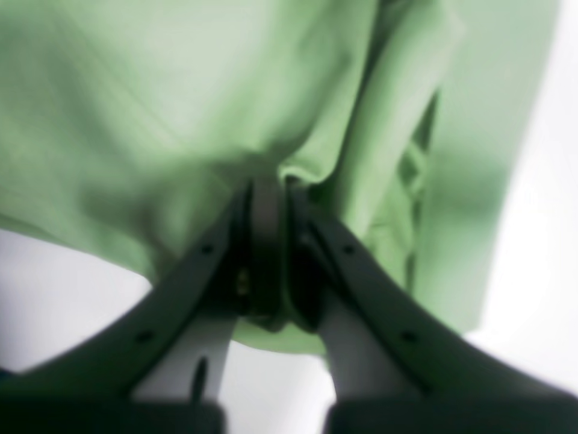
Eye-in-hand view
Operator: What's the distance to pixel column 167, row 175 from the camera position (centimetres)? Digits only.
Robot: 13.6
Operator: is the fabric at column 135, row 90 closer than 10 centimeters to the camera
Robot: No
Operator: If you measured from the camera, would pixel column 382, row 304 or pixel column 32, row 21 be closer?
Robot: pixel column 382, row 304
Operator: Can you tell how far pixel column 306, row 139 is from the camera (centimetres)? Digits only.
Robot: 12.7
